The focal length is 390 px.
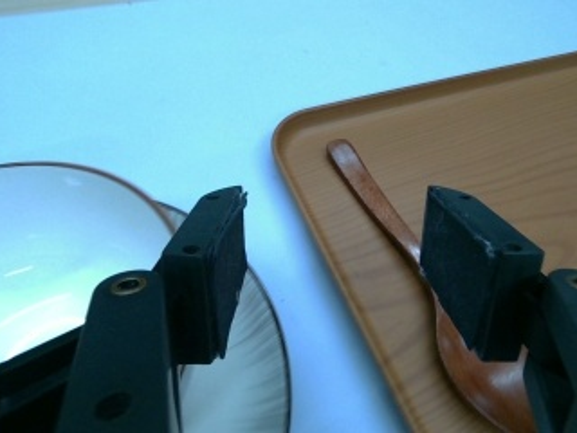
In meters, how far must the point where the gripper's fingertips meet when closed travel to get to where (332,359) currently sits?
0.090

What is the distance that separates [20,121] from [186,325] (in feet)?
0.778

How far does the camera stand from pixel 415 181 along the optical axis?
0.235m

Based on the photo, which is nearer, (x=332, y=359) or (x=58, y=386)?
(x=58, y=386)

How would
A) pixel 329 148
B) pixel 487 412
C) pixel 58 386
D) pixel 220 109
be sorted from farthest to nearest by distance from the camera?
pixel 220 109
pixel 329 148
pixel 487 412
pixel 58 386

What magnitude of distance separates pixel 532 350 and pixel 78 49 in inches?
13.18

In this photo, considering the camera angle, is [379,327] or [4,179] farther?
[379,327]

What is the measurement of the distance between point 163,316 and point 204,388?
0.104 meters

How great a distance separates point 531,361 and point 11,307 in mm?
189

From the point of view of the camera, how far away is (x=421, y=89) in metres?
0.275

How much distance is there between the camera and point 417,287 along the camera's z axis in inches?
7.67

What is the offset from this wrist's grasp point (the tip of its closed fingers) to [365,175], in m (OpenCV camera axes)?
(0.030, -0.026, 0.120)

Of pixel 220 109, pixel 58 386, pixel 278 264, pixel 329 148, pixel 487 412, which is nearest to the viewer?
pixel 58 386

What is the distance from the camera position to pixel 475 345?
3.26 inches

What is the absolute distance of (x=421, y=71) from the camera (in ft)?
1.010

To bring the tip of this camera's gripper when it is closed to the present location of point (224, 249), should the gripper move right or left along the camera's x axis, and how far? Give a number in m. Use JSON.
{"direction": "left", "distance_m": 0.030}

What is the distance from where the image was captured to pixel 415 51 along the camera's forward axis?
1.064 feet

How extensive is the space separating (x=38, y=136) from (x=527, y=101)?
34.0 cm

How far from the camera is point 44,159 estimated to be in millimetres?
234

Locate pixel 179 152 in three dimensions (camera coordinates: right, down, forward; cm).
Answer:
(-6.6, -3.9, 24.3)

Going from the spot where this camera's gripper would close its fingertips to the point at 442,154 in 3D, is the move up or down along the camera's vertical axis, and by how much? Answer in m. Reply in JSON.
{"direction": "up", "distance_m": 0.043}

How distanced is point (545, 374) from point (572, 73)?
0.349m

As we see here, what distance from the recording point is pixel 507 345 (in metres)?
0.079

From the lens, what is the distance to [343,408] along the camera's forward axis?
16.4 cm

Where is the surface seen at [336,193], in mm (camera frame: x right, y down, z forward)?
(28, -13, 226)

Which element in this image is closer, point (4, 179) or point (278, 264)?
point (4, 179)

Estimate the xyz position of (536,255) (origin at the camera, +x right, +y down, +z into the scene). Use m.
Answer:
(0.048, 0.008, 0.073)
